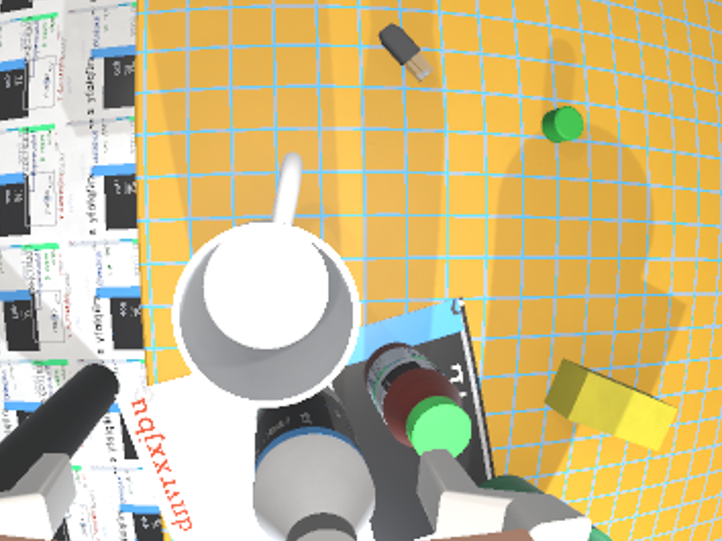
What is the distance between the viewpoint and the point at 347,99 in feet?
1.126

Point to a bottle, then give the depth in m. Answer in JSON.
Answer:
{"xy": [417, 399], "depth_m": 0.278}

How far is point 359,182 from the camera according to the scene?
0.350 metres

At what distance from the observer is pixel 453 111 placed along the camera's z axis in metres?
0.355

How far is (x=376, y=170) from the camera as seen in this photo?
0.351m

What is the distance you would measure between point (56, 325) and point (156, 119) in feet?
2.574

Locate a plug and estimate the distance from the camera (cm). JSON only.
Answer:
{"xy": [404, 52], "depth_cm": 33.5}

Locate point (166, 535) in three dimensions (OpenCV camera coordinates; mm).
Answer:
(-135, 188, 352)

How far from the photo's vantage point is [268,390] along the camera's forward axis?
263mm

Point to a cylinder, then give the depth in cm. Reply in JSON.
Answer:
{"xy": [561, 125], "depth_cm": 34.6}

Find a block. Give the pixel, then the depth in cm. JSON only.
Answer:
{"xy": [608, 405], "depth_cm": 35.7}

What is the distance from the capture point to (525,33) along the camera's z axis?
1.176ft

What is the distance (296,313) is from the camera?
347mm

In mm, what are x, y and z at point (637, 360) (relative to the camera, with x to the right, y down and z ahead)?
(215, 65, 399)

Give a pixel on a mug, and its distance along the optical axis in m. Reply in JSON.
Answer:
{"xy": [268, 307], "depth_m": 0.344}

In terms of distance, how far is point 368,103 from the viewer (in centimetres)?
34.6
